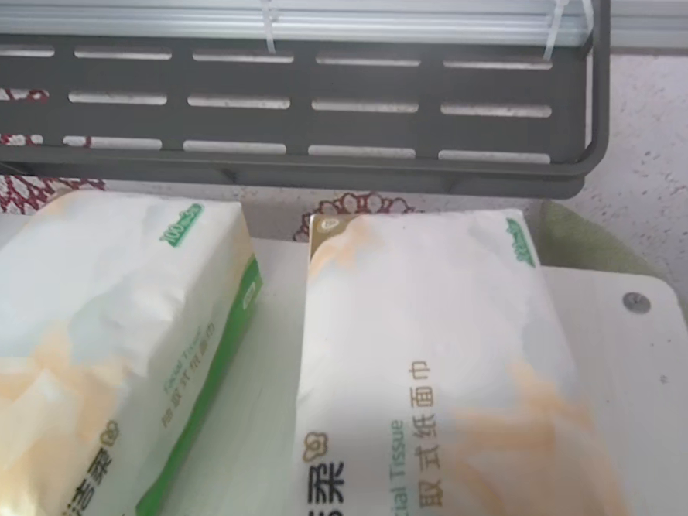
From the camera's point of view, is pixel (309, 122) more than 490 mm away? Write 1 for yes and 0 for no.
0
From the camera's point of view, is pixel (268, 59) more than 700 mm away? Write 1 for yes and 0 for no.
0
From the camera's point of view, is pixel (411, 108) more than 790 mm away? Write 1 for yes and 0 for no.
0
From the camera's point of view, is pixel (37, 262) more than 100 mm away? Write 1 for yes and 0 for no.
1
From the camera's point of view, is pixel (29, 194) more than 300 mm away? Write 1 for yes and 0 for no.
1
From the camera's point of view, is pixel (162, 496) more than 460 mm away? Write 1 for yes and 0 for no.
0
